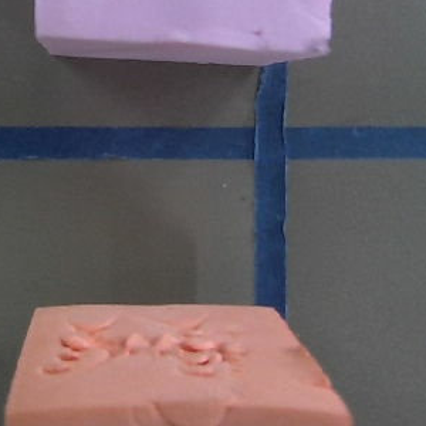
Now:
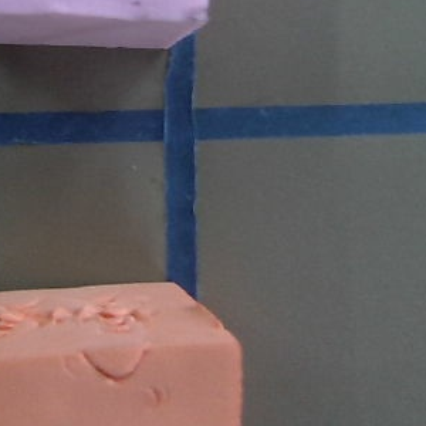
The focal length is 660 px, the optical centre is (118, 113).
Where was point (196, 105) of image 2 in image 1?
[288, 124]
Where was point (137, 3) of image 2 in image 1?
[258, 33]
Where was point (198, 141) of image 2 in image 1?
[289, 160]
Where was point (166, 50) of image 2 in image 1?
[260, 67]
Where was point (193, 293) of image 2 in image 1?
[279, 313]
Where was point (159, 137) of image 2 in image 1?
[250, 155]
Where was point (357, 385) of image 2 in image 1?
out of view
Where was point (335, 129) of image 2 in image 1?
out of view
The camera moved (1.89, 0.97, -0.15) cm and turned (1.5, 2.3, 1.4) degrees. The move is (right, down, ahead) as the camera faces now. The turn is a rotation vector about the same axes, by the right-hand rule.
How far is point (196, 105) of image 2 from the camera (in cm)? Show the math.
In image 1: (288, 124)
Lens distortion: small
Without the rotation = (288, 124) rotated by (-1.5, -2.3, -1.4) degrees = (261, 137)
Parallax in x = 261 - 196 = 65 px
Pixels from centre = 261 - 118 = 143 px
Depth = (focal length · move right - pixels from centre · move ahead) / parallax = (660 · 1.89 - 143 · (-0.15)) / 65 = (1247.4 - (-21.45)) / 65 = 1268.85 / 65 = 19.5 cm
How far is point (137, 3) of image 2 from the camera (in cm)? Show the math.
In image 1: (258, 33)
Lens distortion: small
Without the rotation = (258, 33) rotated by (-1.5, -2.3, -1.4) degrees = (228, 48)
Parallax in x = 228 - 137 = 91 px
Pixels from centre = 228 - 118 = 110 px
Depth = (focal length · move right - pixels from centre · move ahead) / parallax = (660 · 1.89 - 110 · (-0.15)) / 91 = (1247.4 - (-16.5)) / 91 = 1263.9 / 91 = 13.9 cm
